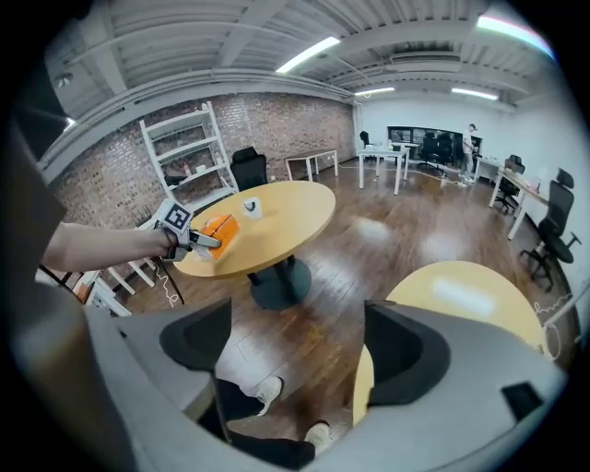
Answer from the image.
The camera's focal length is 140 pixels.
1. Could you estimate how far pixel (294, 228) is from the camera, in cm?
Around 53.1 centimeters
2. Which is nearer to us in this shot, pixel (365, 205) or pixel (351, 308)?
Pixel (351, 308)
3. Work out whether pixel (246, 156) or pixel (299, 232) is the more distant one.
Pixel (246, 156)
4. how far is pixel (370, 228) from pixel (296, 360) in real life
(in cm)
Around 153.2 centimeters
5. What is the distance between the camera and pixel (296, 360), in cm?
Around 68.4 centimeters
